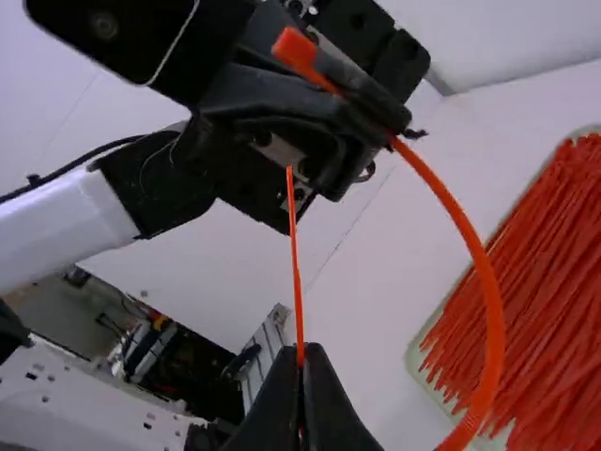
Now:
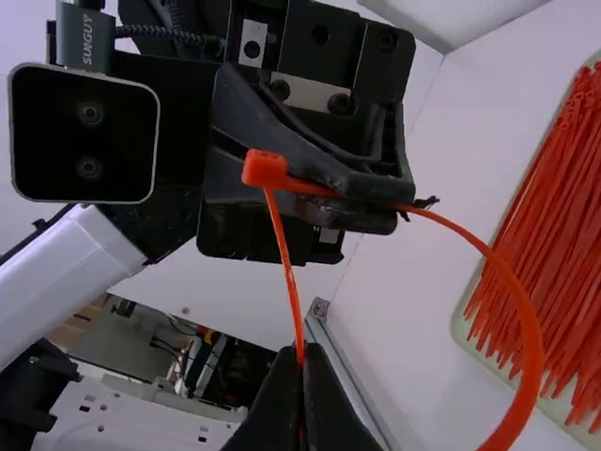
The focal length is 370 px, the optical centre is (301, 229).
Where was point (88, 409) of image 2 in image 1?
[35, 377]
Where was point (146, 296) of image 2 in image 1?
[110, 271]
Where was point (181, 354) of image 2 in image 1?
[125, 336]
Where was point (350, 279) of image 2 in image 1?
[315, 292]
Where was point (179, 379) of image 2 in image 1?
[118, 361]
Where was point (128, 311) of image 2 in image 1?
[81, 282]
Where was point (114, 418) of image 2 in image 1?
[60, 390]
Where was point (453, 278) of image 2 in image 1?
[415, 309]
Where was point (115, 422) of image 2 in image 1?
[61, 394]
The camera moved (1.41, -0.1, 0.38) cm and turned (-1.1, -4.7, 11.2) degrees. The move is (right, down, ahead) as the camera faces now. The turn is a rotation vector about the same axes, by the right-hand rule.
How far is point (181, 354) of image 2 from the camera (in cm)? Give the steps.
Same point in image 1: (125, 336)
Lens distortion: small
Corrected for the turn = (125, 336) rotated by (1.1, 4.7, -11.2) degrees = (184, 353)
Parallax in x = 184 − 181 = 3 px, too small to triangulate
Depth by eye ≈ 177.8 cm
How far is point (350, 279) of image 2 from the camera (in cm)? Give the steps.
Same point in image 1: (315, 292)
Lens distortion: small
Corrected for the turn = (315, 292) rotated by (1.1, 4.7, -11.2) degrees = (357, 278)
Parallax in x = 357 − 350 = 7 px, too small to triangulate
Depth by eye ≈ 81.5 cm
